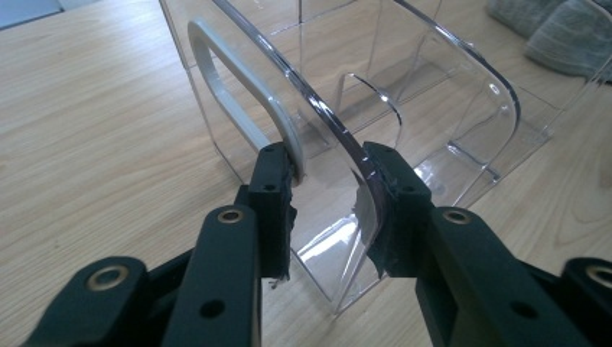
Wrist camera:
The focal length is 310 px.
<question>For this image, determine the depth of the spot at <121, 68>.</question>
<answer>About 0.30 m.</answer>
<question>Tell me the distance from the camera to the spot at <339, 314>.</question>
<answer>About 0.18 m.</answer>
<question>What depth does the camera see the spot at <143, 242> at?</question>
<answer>About 0.21 m.</answer>
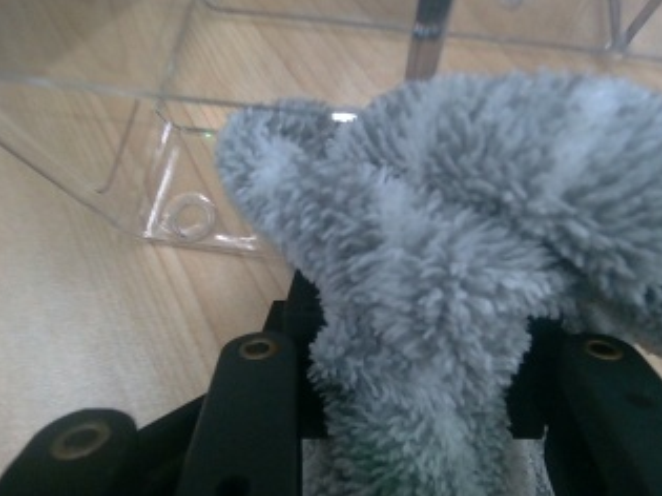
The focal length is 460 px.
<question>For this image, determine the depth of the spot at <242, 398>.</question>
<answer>About 0.06 m.</answer>
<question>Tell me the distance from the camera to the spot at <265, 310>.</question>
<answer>About 0.14 m.</answer>
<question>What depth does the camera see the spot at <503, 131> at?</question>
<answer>About 0.07 m.</answer>
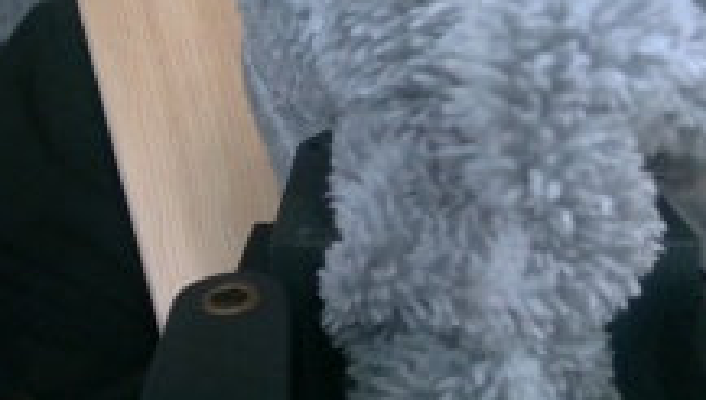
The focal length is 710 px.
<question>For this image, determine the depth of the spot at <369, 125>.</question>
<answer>About 0.08 m.</answer>
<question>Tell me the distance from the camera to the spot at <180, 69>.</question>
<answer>About 0.19 m.</answer>
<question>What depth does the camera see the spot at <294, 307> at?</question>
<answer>About 0.08 m.</answer>
